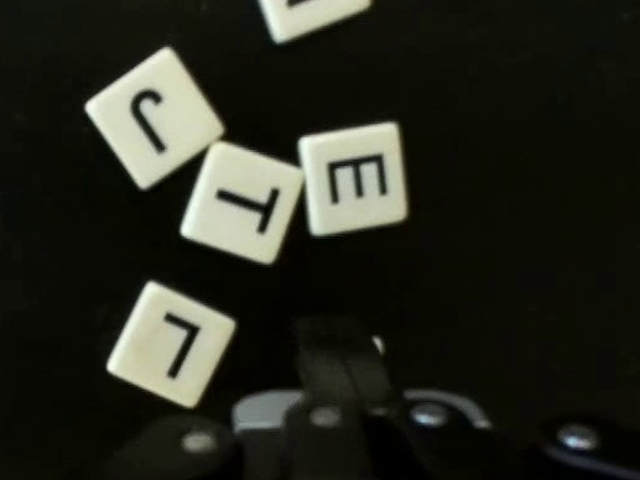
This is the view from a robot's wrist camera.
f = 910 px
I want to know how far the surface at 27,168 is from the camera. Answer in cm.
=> ~15.8 cm
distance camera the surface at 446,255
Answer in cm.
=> ~18.2 cm
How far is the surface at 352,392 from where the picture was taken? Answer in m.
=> ~0.141 m
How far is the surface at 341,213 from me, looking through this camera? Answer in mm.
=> ~174 mm
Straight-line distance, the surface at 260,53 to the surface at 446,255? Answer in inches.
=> ~2.1 in
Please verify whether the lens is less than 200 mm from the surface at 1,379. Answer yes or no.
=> yes
